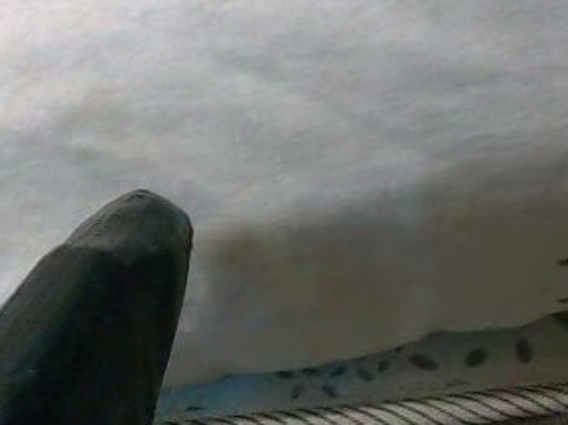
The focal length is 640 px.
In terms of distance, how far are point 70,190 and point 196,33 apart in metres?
0.040

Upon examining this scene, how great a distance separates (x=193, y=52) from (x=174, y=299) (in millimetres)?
50

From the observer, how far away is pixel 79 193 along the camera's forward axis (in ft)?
0.431

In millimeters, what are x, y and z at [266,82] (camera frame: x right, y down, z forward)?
(-3, -24, 119)

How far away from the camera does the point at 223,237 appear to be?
12.7cm

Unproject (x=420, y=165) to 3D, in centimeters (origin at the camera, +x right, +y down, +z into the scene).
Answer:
(2.5, -0.8, 11.5)

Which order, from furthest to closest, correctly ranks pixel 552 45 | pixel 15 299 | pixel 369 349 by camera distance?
pixel 369 349
pixel 552 45
pixel 15 299

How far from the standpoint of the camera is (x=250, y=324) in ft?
0.469

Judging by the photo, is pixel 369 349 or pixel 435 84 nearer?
pixel 435 84

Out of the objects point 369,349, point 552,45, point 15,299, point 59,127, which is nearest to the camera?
point 15,299

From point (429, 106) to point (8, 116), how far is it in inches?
3.28

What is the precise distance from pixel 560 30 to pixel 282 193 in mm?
58

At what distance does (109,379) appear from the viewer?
0.240 ft

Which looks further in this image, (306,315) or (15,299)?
(306,315)

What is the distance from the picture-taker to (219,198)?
0.409ft

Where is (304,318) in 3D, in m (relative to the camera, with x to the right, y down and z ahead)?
(0.005, 0.023, 0.141)

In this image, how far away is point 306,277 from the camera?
132mm

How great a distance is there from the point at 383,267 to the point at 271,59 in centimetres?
4.7

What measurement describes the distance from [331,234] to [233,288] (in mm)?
25

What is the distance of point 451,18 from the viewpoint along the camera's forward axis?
11.2 centimetres

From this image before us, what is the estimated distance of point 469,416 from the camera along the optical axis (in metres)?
0.176

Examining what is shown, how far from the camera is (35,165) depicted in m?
0.133

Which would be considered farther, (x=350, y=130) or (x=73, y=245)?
(x=350, y=130)
